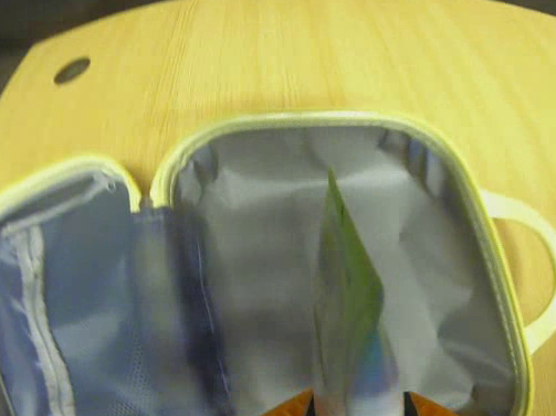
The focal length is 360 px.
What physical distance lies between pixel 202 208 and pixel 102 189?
0.290 feet

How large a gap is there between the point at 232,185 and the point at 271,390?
185 millimetres

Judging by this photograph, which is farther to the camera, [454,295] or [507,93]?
[507,93]

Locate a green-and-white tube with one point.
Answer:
[350, 319]

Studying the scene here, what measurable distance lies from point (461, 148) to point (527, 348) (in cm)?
23.3

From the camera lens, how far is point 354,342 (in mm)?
99

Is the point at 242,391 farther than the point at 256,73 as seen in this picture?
No

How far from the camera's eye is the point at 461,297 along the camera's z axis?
0.236m

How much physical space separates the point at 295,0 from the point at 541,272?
1.630ft

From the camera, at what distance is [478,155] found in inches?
12.47

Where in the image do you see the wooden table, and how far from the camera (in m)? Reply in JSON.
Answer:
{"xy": [430, 66], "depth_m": 0.367}

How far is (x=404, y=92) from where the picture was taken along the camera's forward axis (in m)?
0.351

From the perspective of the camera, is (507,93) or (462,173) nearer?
(462,173)

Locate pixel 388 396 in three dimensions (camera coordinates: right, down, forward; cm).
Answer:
(3.3, 6.9, 9.4)

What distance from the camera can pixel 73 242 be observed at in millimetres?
260

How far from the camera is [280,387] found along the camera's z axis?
0.234m

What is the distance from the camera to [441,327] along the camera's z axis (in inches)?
9.52

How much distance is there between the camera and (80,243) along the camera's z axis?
259 millimetres

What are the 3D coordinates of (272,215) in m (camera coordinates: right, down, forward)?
(-0.005, 0.007, 0.290)
